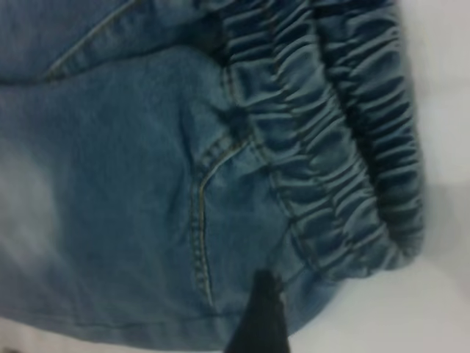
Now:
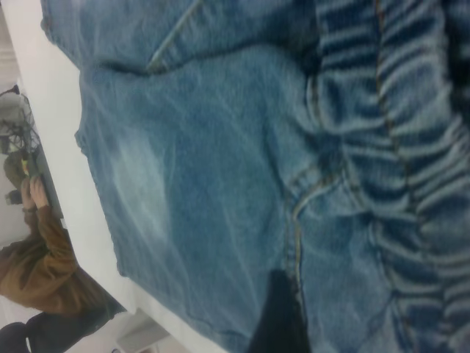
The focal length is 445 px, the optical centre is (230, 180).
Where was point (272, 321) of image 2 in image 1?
on the gripper
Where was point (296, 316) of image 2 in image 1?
on the gripper
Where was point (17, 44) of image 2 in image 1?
out of view
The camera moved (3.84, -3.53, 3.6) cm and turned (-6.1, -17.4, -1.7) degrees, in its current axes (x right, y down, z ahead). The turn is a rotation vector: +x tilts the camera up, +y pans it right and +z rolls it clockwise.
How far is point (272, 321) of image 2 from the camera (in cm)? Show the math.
In image 1: it moves with the camera, so can't triangulate
Estimated depth ≈ 9.7 cm
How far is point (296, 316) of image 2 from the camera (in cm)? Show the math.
In image 1: it moves with the camera, so can't triangulate
Estimated depth ≈ 9.9 cm
